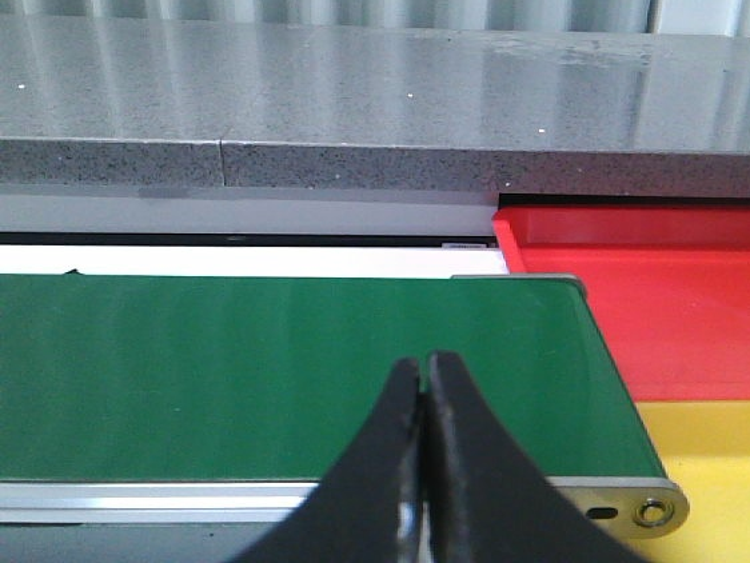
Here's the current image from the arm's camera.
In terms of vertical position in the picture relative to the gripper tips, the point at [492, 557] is further down.
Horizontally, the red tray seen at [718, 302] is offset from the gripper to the right.
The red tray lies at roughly 0.488 m from the camera.
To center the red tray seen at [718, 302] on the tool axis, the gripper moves 0.213 m right and 0.152 m down.
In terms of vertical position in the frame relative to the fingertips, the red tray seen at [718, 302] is further up.
